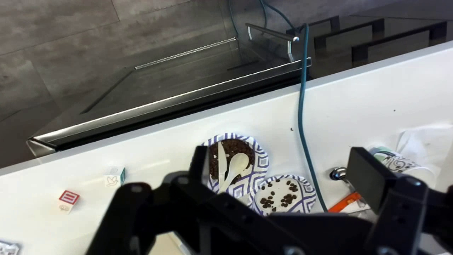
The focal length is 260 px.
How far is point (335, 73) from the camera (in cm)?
54.6
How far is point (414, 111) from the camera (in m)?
0.529
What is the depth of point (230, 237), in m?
0.082
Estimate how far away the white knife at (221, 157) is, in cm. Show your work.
Physical size ≈ 7.9 cm
Edge pixels: (221, 144), (223, 183)
Size in the image = √((223 - 221)² + (183 - 144)²) = 39 px
Depth = focal length · physical size / size in the image = 260 · 7.9 / 39 = 52.7 cm
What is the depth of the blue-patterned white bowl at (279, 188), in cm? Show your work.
Physical size ≈ 14.2 cm
Edge pixels: (251, 196), (315, 192)
Size in the image = √((315 - 251)² + (196 - 192)²) = 64 px
Depth = focal length · physical size / size in the image = 260 · 14.2 / 64 = 57.7 cm
